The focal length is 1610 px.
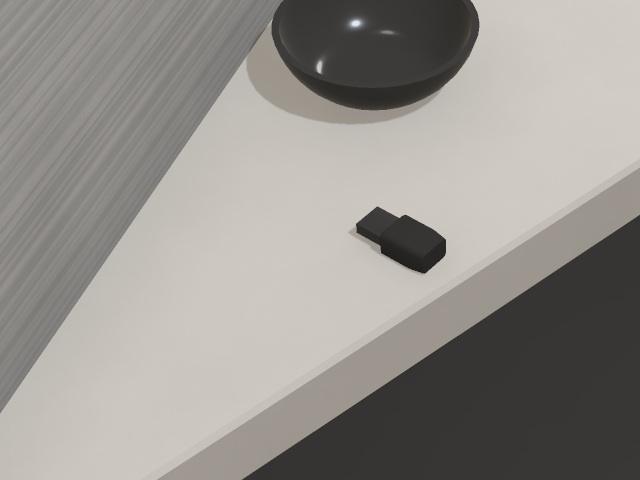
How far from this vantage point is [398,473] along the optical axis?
5.165ft

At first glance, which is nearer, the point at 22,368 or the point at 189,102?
the point at 22,368

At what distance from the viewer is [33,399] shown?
524 millimetres

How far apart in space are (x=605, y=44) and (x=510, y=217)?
112mm

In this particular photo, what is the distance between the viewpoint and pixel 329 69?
64.1cm

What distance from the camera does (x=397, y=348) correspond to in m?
0.553

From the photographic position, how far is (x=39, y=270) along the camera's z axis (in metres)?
0.524

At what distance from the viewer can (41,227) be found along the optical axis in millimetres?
518

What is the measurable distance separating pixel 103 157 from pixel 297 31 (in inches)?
4.87

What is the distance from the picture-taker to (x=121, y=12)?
0.538 meters

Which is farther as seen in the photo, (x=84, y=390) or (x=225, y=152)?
(x=225, y=152)

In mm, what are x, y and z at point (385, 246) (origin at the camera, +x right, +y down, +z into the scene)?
(23, 2, 562)

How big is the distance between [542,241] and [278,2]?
17.0 centimetres

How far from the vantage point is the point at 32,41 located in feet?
1.593

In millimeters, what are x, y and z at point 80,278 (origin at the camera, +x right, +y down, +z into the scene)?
(-83, 13, 555)

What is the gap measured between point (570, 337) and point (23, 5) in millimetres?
1283
